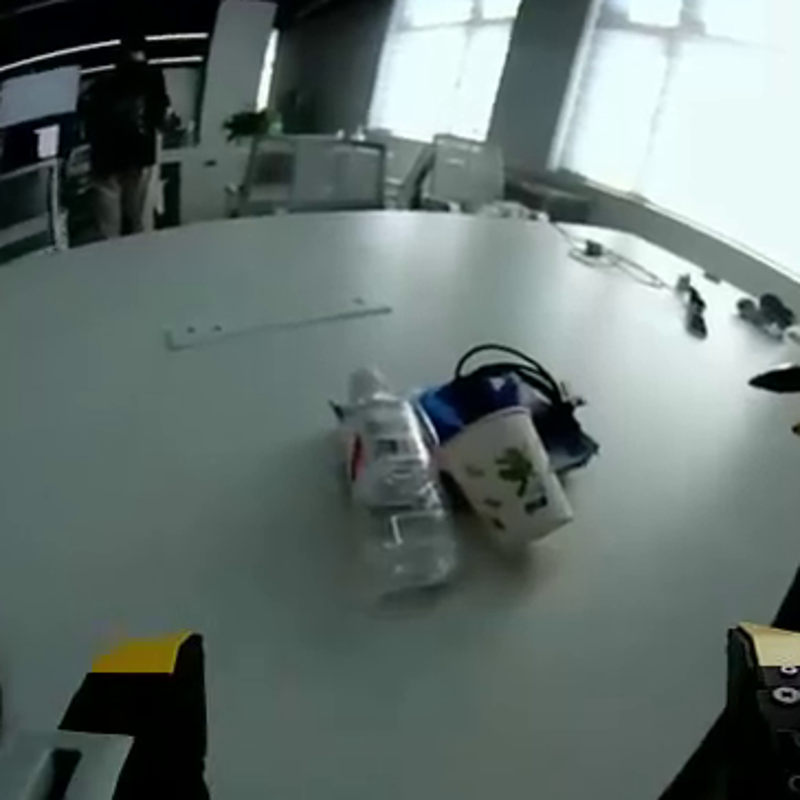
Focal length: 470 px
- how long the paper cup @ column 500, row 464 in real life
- 8.4 centimetres, roughly.
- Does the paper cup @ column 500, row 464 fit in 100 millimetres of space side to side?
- yes
